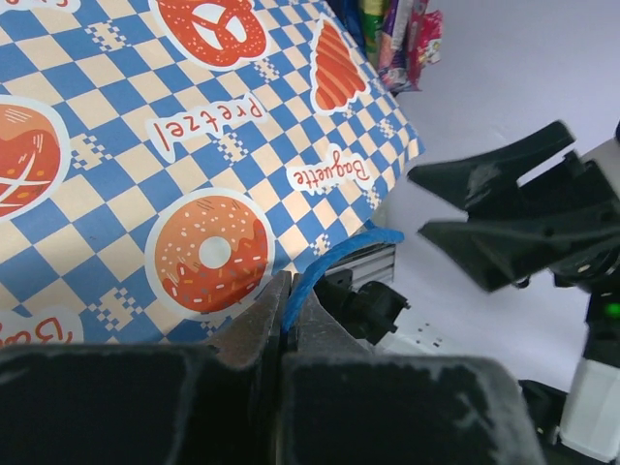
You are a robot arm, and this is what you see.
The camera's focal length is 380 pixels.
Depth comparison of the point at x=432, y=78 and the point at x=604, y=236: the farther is the point at x=432, y=78.
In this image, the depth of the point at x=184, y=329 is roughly 12.7 centimetres.
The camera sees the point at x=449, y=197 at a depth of 31.3 centimetres.
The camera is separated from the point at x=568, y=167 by 28.4 centimetres.
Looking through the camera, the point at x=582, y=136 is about 62.3 centimetres away.
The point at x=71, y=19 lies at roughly 13.3 centimetres from the camera.
